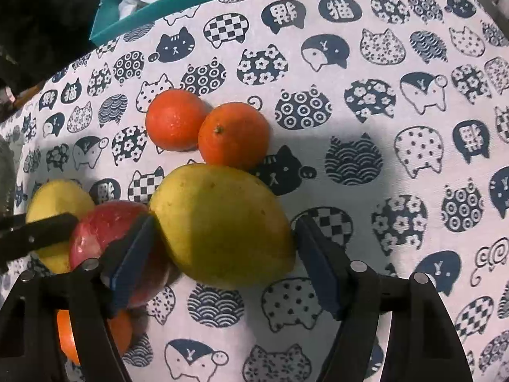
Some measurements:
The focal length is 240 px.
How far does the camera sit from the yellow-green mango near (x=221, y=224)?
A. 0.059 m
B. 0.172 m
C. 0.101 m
C
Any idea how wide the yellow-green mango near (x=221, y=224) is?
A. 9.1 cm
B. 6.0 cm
B
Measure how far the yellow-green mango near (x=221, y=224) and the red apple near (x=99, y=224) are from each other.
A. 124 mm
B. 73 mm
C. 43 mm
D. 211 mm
B
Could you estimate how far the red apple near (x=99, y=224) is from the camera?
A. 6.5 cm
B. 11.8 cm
B
